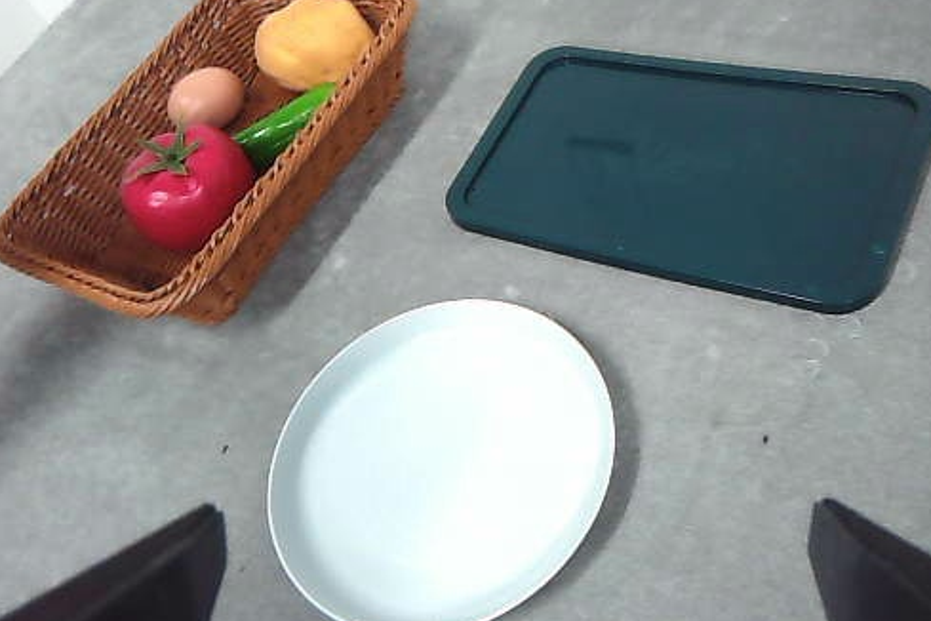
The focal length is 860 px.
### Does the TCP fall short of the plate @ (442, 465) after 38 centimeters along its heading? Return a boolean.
False

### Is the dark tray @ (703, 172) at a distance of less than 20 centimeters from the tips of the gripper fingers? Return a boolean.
False

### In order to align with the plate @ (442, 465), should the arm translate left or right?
left

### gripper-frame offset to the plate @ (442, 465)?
Left: 4.0 centimeters / down: 15.9 centimeters / forward: 28.6 centimeters

